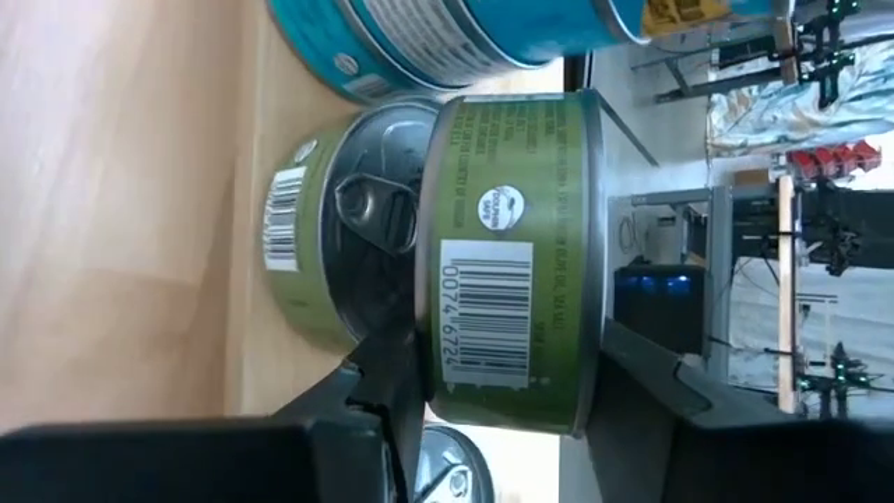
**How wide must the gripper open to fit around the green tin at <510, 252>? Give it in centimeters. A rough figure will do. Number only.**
3

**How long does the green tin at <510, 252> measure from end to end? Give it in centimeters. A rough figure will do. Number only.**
7

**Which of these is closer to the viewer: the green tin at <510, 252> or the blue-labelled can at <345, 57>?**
green tin

